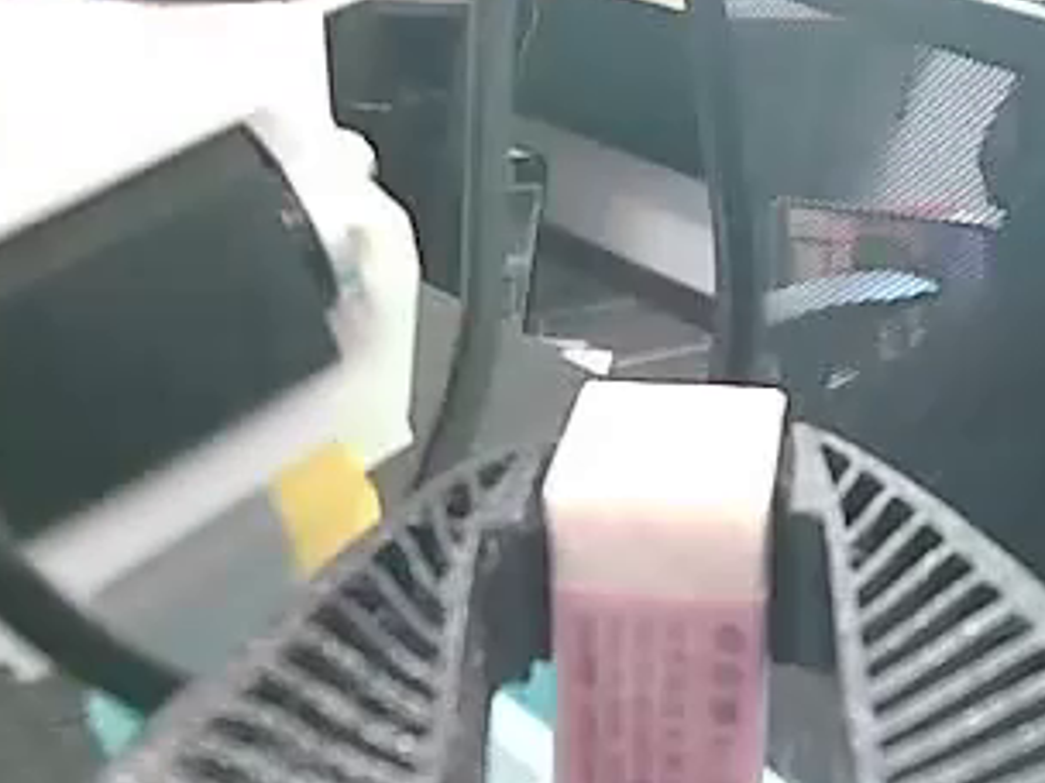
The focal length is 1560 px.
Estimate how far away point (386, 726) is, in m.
0.09
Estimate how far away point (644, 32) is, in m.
2.23
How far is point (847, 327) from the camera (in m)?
0.77
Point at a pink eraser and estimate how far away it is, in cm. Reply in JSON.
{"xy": [658, 740], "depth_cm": 12.4}
